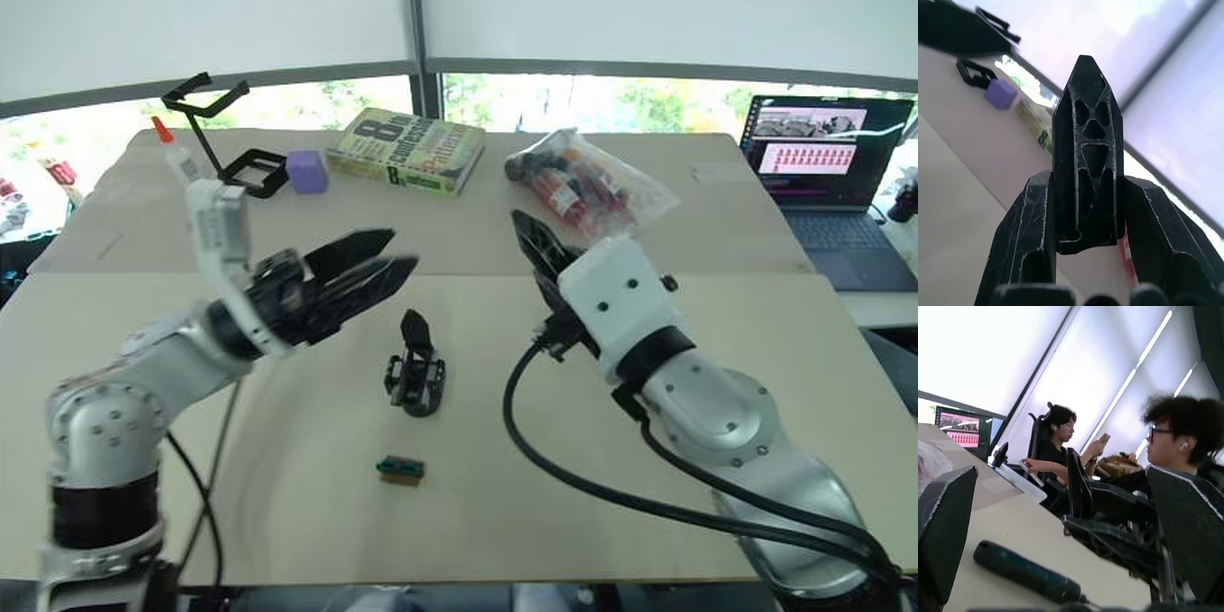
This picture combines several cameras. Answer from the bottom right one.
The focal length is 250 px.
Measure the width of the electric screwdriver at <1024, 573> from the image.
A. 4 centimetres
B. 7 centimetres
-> A. 4 centimetres
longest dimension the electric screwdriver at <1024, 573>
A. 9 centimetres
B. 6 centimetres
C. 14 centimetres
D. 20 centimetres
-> D. 20 centimetres
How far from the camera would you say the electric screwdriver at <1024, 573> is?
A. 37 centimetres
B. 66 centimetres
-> A. 37 centimetres
